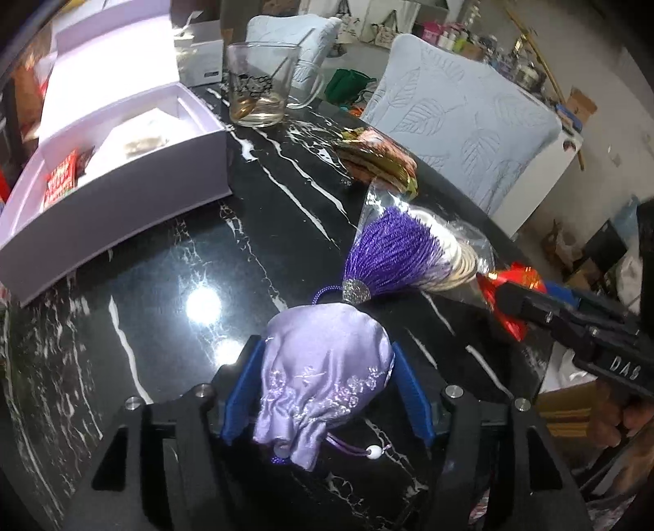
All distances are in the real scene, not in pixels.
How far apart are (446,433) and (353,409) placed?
0.137 ft

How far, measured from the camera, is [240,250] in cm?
15.7

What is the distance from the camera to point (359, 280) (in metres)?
0.142

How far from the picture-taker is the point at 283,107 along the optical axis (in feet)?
0.850

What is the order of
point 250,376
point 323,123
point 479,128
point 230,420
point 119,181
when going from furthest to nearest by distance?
1. point 479,128
2. point 323,123
3. point 119,181
4. point 250,376
5. point 230,420

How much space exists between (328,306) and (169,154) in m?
0.137

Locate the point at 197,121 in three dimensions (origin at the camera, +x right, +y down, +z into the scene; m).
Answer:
(-0.126, -0.152, 0.189)

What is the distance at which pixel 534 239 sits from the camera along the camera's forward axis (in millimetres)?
1708

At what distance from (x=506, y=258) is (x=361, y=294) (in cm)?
19.0

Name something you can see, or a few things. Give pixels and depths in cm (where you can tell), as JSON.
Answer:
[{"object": "lilac embroidered sachet", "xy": [323, 368], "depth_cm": 9.7}, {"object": "green-and-red snack pack", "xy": [376, 159], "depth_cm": 18.3}, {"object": "glass mug", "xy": [257, 86]}, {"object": "black marble table", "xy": [163, 286], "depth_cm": 13.1}, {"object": "open lilac box", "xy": [122, 192], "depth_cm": 11.7}]

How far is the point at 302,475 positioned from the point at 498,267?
236 mm

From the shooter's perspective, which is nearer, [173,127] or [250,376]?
[250,376]

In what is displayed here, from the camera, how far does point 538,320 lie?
0.100 metres

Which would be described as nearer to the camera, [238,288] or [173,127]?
[238,288]

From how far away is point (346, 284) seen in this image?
143 mm

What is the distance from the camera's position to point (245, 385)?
0.082m

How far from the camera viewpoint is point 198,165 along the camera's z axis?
145 millimetres

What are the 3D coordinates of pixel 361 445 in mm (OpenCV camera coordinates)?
(18, 85, 104)
